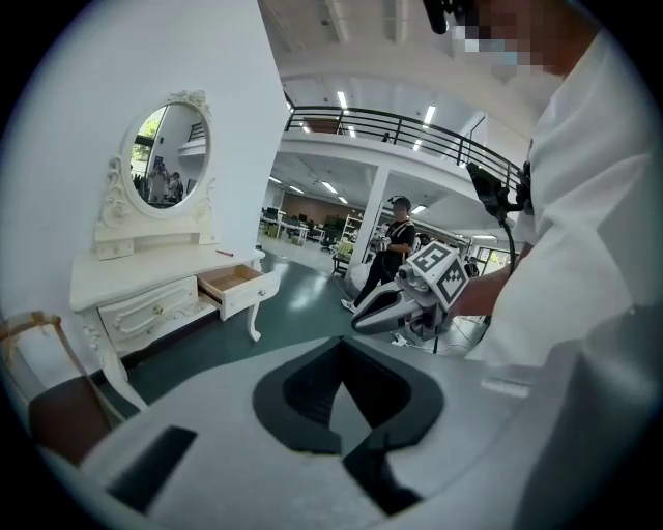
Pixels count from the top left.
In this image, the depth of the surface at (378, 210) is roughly 287 centimeters.
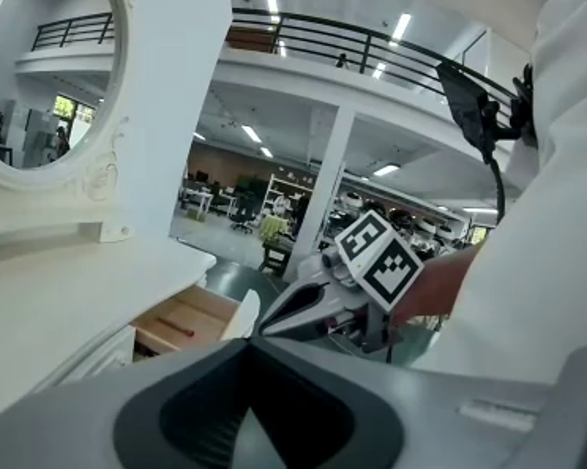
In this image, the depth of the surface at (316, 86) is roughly 288 centimeters.
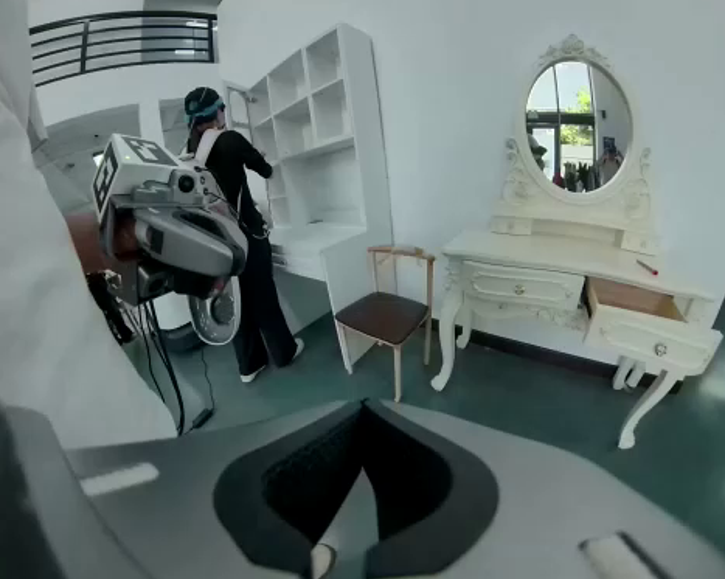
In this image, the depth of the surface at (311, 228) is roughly 159 centimeters.
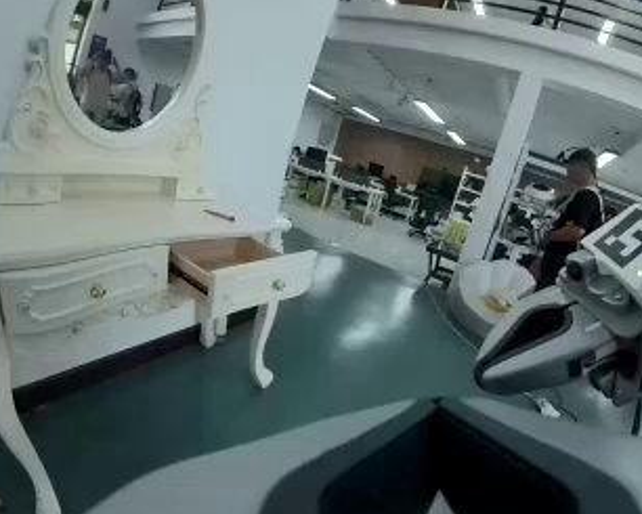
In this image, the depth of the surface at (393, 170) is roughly 596 centimeters.
